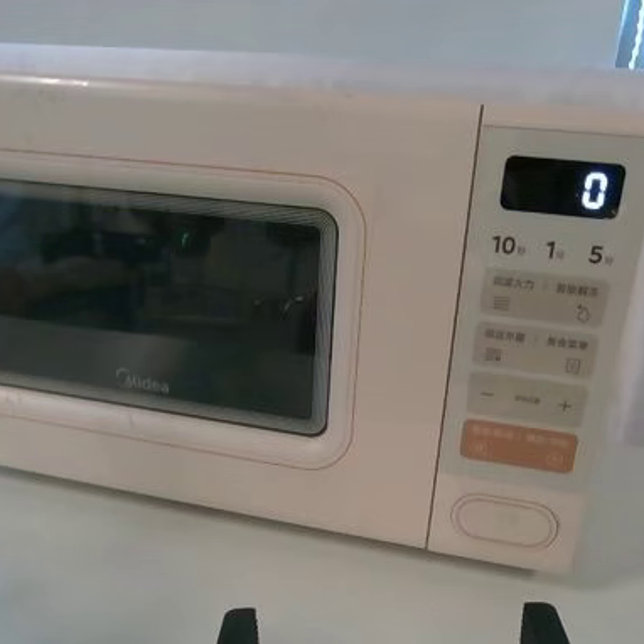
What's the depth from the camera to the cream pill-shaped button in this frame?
From the viewpoint of this photo, the cream pill-shaped button is 14.5 in away.
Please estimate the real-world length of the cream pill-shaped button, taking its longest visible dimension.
From one end to the other, the cream pill-shaped button is roughly 2.3 in.
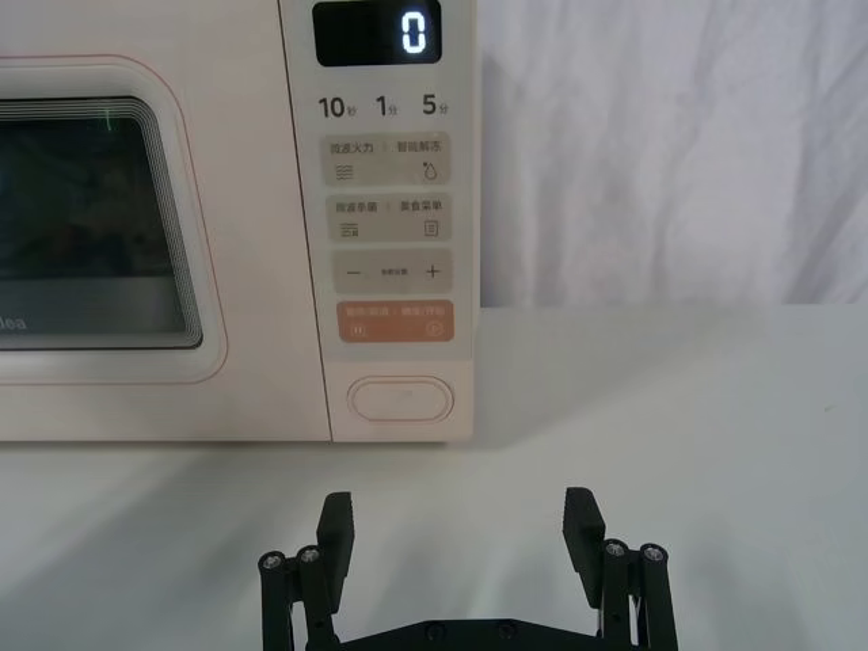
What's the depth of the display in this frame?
From the viewpoint of this photo, the display is 8.7 in away.
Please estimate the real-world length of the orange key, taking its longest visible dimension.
From one end to the other, the orange key is roughly 2.3 in.
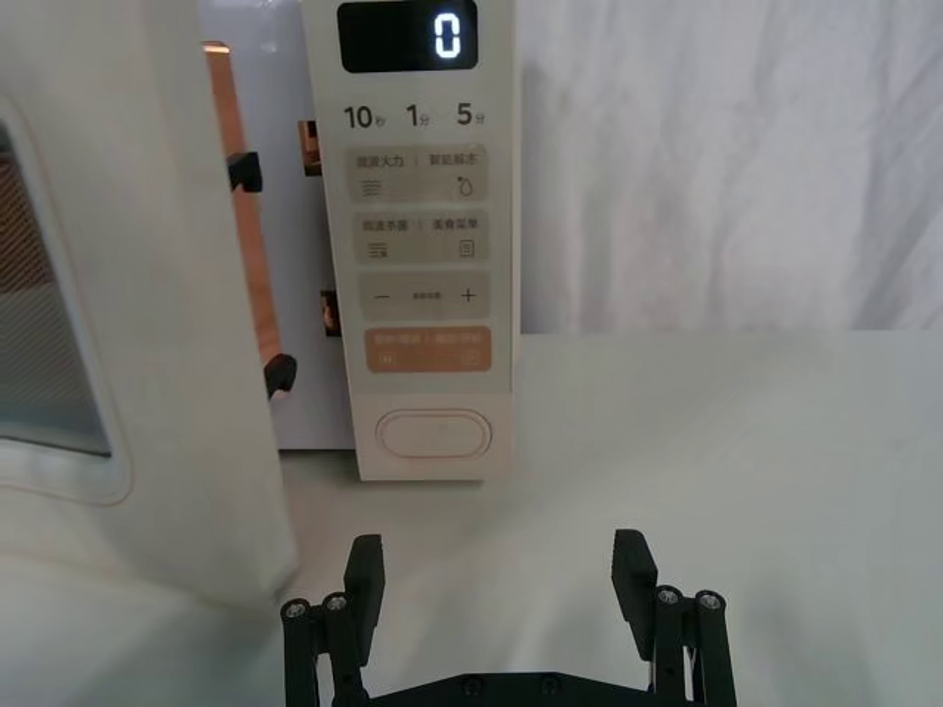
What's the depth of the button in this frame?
From the viewpoint of this photo, the button is 11.5 in away.
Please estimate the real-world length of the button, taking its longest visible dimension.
From one end to the other, the button is roughly 2.3 in.
